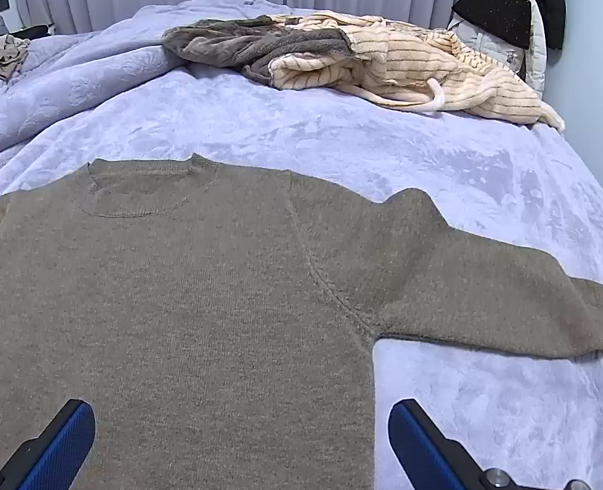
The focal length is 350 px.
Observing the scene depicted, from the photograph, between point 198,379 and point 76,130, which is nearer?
point 198,379

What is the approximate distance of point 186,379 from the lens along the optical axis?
0.206 m

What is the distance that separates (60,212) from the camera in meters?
0.304

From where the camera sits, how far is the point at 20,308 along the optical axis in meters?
0.223

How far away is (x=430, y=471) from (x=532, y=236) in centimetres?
38.5

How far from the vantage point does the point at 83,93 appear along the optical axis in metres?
0.478

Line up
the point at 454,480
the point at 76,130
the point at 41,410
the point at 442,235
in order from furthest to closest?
the point at 76,130
the point at 442,235
the point at 41,410
the point at 454,480

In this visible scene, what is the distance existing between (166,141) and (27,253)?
0.701 ft

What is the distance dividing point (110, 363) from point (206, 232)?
141 mm

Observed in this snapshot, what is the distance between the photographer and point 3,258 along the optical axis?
254 mm

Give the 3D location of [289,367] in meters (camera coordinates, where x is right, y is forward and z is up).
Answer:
(-0.006, 0.220, -0.080)

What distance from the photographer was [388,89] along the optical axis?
1.834ft

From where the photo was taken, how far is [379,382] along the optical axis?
222 millimetres

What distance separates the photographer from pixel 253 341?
0.232 metres

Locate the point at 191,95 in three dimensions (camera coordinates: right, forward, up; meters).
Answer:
(-0.164, 0.510, 0.247)

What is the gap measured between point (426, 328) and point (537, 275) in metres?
0.175

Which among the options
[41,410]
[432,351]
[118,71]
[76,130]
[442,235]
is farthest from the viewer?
[118,71]

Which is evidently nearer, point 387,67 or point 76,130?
point 76,130

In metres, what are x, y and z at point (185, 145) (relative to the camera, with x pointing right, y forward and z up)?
(-0.135, 0.396, 0.124)

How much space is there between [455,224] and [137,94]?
0.523 m

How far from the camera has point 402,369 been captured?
23.1cm

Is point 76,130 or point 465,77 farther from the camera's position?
point 465,77

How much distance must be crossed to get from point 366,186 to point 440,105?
0.931 ft
